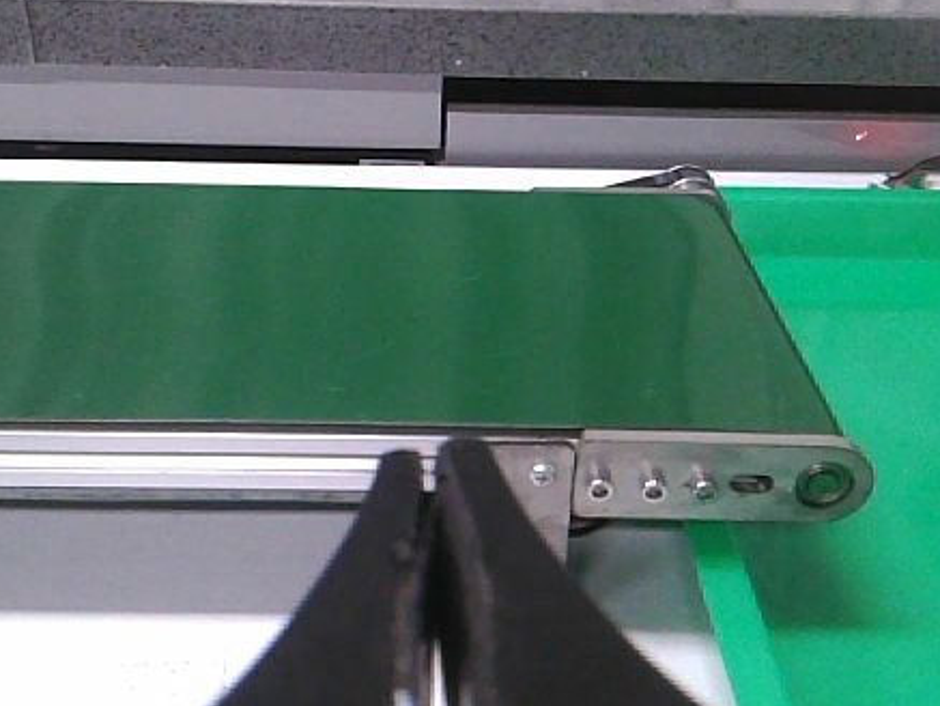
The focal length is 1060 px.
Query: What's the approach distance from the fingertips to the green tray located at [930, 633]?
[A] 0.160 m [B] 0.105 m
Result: A
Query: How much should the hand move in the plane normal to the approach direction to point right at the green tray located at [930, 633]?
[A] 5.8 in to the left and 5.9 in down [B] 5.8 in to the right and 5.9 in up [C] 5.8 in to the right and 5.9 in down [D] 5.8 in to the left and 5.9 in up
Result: C
